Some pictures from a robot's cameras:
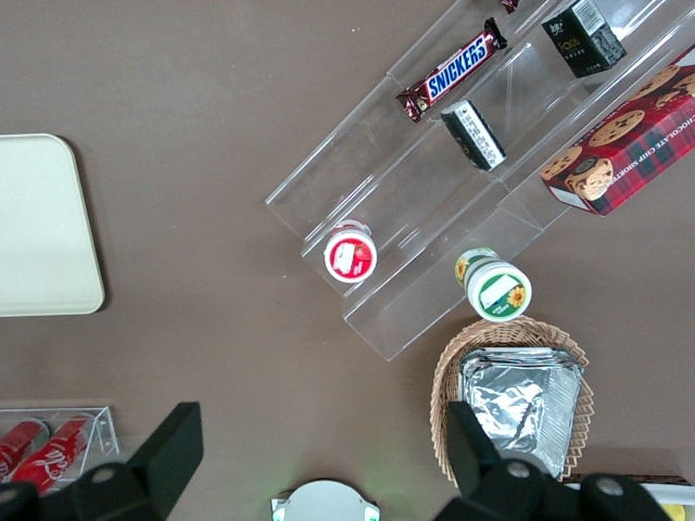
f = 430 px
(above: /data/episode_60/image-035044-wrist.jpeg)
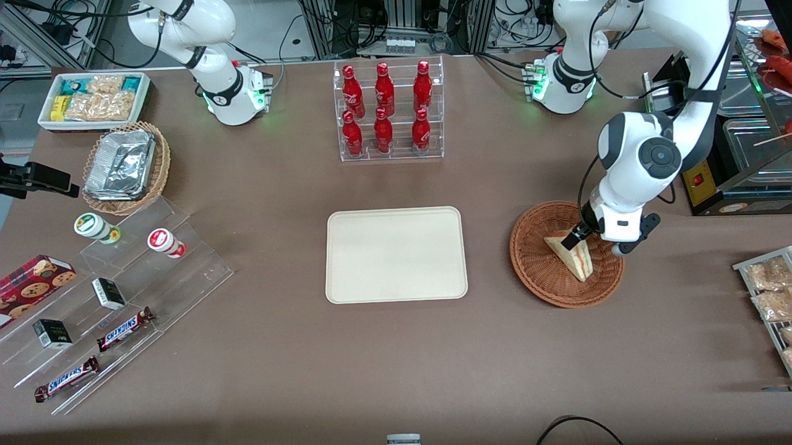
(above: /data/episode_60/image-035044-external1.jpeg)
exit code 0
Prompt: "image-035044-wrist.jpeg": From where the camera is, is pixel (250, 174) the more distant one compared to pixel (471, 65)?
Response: yes

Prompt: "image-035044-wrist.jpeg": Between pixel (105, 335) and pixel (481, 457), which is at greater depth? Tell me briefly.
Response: Looks like pixel (105, 335).

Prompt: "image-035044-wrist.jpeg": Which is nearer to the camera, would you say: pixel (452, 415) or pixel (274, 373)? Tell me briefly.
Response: Going with pixel (452, 415).

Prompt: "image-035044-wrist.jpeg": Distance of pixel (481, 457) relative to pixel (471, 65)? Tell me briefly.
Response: My estimate is 45.5 centimetres.

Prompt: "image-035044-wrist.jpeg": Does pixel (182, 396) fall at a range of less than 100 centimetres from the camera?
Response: yes

